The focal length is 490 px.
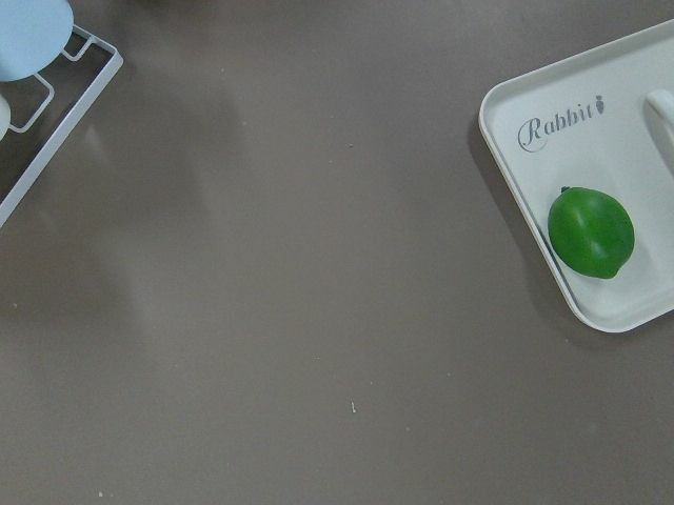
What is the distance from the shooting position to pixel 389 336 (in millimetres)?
376

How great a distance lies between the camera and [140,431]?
13.98 inches

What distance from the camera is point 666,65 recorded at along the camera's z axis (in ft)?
1.415

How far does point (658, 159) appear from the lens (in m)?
0.412

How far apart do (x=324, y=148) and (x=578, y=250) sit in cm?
21.1

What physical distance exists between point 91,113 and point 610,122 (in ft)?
1.432

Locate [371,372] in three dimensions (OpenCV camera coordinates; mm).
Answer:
(25, 89, 370)

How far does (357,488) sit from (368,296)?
0.140 m

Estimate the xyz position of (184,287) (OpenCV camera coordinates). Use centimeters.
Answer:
(-11.8, 2.5, 37.7)

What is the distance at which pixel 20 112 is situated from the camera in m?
0.398

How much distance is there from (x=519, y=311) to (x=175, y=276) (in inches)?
10.61

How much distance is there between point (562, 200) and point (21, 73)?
0.386 metres

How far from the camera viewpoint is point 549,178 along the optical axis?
0.405m

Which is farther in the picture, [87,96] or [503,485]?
[87,96]

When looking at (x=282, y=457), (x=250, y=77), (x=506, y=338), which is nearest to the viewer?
(x=282, y=457)

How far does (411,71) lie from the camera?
0.422 metres

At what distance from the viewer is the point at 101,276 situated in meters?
0.377

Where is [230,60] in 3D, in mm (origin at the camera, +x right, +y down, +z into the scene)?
(-92, -167, 418)

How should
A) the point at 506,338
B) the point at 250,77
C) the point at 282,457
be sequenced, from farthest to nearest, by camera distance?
1. the point at 250,77
2. the point at 506,338
3. the point at 282,457

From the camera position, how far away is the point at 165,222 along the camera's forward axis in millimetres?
387

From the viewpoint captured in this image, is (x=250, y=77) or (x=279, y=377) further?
(x=250, y=77)

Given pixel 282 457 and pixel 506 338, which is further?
pixel 506 338

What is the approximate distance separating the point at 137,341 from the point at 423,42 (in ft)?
1.125
